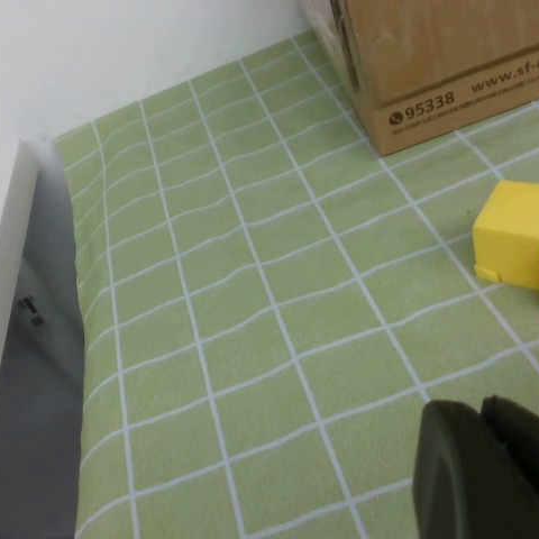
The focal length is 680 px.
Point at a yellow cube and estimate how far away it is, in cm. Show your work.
Pixel: (515, 225)
Opposite edges: (501, 281), (529, 183)
Apparent size = √((529 - 501)² + (281 - 183)²) = 102 px
Actual size ≈ 4.9 cm
Depth = focal length × actual size / apparent size = 680 × 4.9 / 102 = 32.7 cm
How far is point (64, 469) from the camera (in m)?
0.888
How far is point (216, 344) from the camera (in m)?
0.382
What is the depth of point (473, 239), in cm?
33.2
